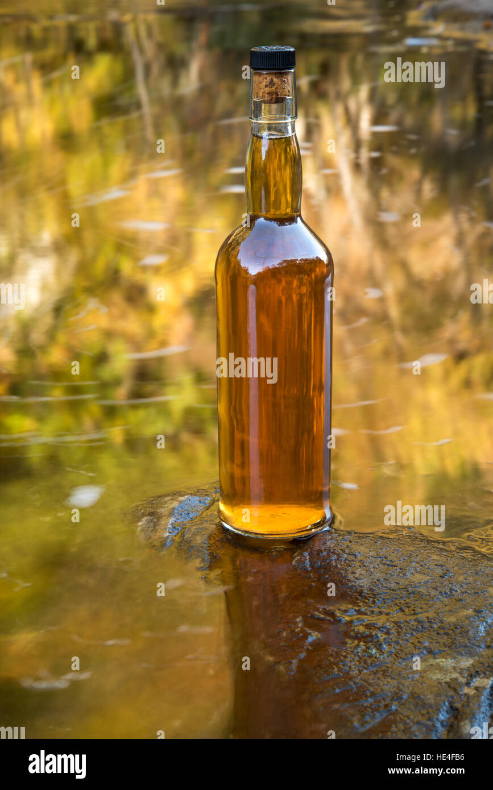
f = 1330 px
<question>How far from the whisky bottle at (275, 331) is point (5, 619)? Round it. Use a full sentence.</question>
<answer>Between point (5, 619) and the whisky bottle at (275, 331), the distance is 9 inches.</answer>
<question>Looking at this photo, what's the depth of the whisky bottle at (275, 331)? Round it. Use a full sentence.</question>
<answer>The whisky bottle at (275, 331) sits 33 inches from the camera.</answer>
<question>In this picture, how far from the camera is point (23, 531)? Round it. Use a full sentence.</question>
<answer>In camera coordinates, point (23, 531) has a depth of 34 inches.</answer>
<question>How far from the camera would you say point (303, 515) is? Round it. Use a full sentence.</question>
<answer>From the viewpoint of this photo, point (303, 515) is 34 inches away.</answer>
